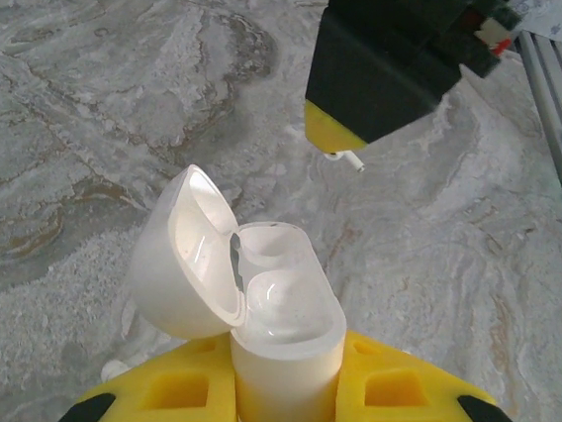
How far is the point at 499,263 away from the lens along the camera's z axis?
281 millimetres

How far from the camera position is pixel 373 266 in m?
0.256

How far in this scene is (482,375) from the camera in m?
0.228

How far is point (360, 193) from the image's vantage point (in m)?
0.292

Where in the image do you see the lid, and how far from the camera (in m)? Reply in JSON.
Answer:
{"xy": [180, 259], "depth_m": 0.057}

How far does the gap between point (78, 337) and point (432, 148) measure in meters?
0.304

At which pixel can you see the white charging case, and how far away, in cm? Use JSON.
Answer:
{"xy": [289, 318], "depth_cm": 7.2}

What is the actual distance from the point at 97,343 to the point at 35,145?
14.5cm

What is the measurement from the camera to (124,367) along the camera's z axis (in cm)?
19.0

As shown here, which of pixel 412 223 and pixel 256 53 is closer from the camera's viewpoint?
pixel 412 223

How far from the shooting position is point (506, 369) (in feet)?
0.765

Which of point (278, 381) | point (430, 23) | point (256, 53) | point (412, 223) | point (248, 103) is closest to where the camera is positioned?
point (278, 381)

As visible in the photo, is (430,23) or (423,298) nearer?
(430,23)

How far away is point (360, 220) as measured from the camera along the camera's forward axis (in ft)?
0.908

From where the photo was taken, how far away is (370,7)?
0.140m

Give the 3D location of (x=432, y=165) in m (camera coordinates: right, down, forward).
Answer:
(0.129, -0.038, 0.329)

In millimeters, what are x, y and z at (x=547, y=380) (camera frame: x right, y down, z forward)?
(162, 103, 235)

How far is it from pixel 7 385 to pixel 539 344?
301mm

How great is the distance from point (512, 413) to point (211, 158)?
0.245 meters
